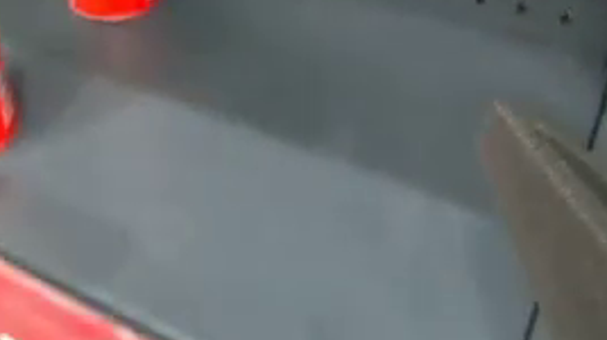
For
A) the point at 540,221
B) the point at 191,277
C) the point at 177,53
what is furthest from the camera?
the point at 177,53

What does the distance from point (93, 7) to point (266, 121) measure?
0.163 m

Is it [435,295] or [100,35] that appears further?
[100,35]

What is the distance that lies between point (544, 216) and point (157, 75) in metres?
0.376

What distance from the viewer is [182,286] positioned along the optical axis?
1.165 feet

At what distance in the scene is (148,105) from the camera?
1.453 feet

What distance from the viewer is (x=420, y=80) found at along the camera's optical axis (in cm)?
46.7

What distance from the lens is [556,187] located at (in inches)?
4.43

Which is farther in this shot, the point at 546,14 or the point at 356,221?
the point at 546,14

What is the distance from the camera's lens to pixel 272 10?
1.690ft

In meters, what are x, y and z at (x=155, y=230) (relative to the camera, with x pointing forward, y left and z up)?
(0.378, 0.077, -0.031)

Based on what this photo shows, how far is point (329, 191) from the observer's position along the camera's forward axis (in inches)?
15.81

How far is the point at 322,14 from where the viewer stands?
1.680 ft

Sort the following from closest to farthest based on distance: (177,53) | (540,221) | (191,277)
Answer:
(540,221), (191,277), (177,53)

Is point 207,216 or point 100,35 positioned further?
point 100,35

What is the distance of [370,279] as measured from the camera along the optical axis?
0.365 metres

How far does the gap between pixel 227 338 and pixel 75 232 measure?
0.100 m

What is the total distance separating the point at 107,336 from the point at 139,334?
0.016 meters

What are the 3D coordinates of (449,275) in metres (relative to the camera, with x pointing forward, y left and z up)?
(0.370, -0.065, -0.049)

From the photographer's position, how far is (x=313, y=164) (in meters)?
0.415

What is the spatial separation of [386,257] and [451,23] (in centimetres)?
20.0

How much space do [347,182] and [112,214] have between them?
126 millimetres

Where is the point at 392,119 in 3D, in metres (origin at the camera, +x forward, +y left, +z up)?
(0.442, -0.048, 0.029)
